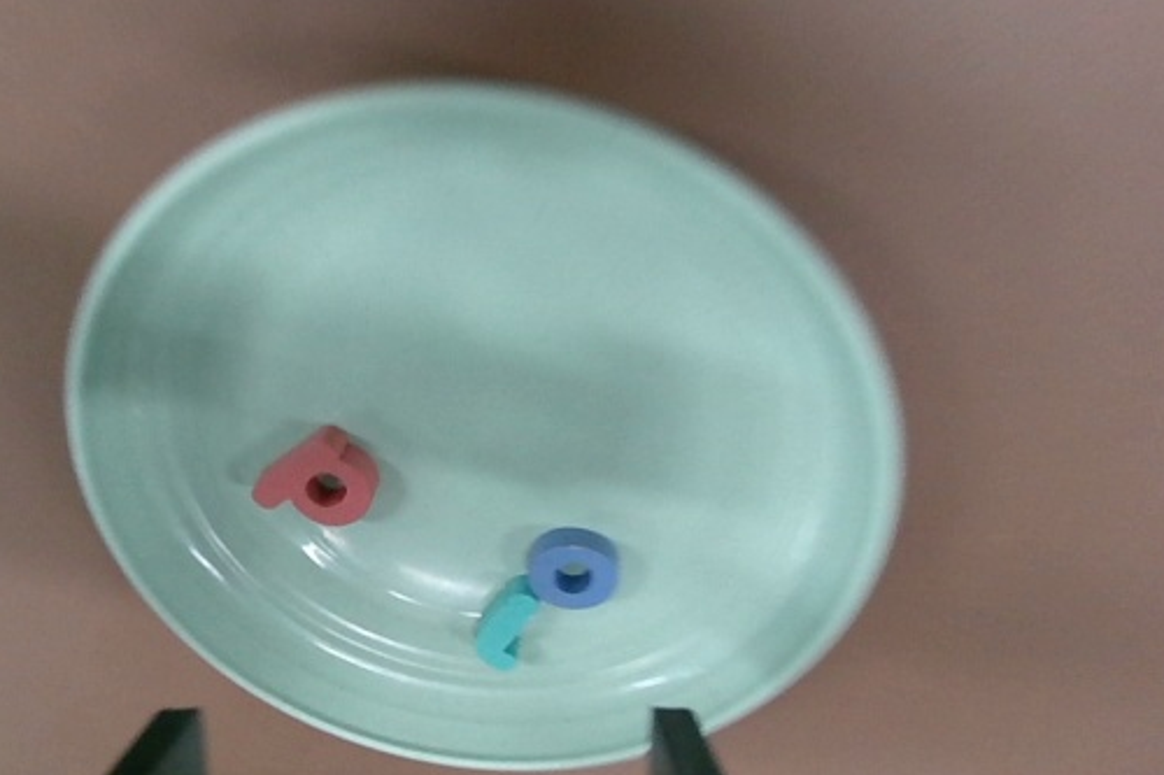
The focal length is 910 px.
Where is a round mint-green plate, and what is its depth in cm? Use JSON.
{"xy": [557, 317], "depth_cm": 21.7}
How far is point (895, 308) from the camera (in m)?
0.21
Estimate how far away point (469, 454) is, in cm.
24.0
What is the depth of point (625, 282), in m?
0.21
